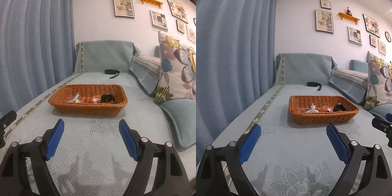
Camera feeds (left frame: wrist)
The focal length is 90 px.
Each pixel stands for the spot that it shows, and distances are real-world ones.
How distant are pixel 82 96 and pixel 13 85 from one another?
1.561ft

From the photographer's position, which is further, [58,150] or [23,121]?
[23,121]

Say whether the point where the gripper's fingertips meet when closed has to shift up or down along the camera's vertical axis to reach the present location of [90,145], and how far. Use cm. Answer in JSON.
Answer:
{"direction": "down", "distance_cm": 8.7}

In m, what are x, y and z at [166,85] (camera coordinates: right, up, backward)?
(0.323, 0.056, -0.344)

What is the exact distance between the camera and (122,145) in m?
0.21

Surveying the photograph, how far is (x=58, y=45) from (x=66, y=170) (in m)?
1.03

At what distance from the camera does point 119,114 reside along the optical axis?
341mm

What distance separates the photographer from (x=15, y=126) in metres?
0.26

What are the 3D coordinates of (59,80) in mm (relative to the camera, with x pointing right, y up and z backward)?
(-421, 190, -956)

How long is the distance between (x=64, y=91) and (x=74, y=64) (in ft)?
3.10

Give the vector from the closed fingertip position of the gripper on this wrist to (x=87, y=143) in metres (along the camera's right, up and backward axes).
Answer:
(-0.020, -0.086, -0.096)

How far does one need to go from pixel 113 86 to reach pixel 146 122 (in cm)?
22.5

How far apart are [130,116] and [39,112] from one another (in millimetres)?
391

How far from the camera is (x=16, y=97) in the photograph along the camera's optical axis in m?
0.45

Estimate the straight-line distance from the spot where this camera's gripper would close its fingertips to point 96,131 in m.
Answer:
0.15

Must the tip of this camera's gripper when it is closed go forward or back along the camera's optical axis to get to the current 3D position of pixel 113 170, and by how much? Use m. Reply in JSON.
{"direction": "forward", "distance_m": 0.027}

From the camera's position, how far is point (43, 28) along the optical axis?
21.62 inches

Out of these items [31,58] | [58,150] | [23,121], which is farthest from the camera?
[31,58]

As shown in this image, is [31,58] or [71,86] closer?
[71,86]

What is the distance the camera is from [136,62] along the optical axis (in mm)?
922

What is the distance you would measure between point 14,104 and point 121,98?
63.3 centimetres

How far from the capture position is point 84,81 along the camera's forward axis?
76.6 cm

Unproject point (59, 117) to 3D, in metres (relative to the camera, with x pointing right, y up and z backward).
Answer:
(-0.145, -0.074, -0.328)

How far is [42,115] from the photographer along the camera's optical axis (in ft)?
1.10

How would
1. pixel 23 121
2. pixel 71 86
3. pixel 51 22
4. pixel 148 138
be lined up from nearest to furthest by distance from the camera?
1. pixel 148 138
2. pixel 23 121
3. pixel 71 86
4. pixel 51 22

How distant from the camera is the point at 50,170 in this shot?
14.4 centimetres

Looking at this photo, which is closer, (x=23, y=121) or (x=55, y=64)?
(x=23, y=121)
